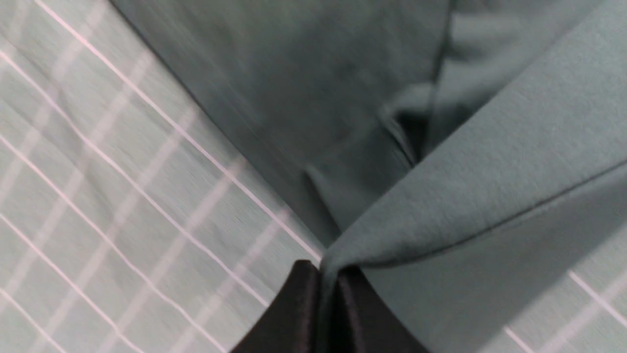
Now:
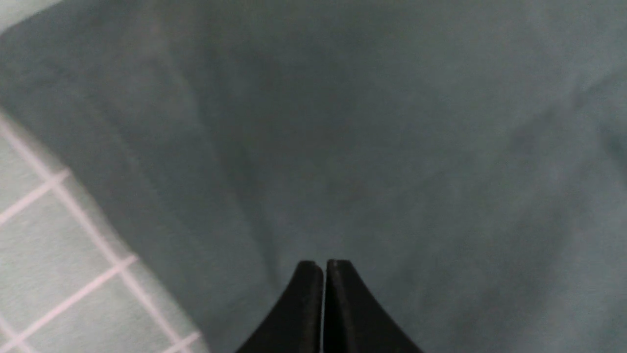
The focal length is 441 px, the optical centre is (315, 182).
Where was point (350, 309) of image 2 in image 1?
on the gripper
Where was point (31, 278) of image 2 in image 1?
[102, 109]
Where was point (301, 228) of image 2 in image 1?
[232, 32]
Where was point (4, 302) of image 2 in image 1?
[91, 128]
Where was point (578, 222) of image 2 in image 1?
out of view
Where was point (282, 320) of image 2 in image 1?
on the gripper
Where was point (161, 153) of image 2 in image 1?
[154, 13]
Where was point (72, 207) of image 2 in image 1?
[116, 59]
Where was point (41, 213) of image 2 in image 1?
[102, 67]
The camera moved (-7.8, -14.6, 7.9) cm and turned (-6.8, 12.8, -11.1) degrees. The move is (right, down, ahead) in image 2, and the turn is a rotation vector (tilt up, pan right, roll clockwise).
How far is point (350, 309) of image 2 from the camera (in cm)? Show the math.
Match in image 1: it moves with the camera, so can't triangulate
Depth by eye ≈ 8.9 cm
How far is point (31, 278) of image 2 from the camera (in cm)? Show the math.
Match in image 1: (102, 109)
Lens distortion: small
With the camera's turn undone = (102, 109) rotated by (6.8, -12.8, 11.1) degrees = (-19, -20)
Parallax in y = -20 − 278 = -298 px
Pixels from centre = -20 − 182 = -202 px
Depth = (focal length × move down − pixels from centre × move ahead) / parallax = (441 × (-14.6) − (-202) × 7.9) / (-298) = (-6438.6 − (-1595.8)) / (-298) = -4842.8 / (-298) = 16.3 cm
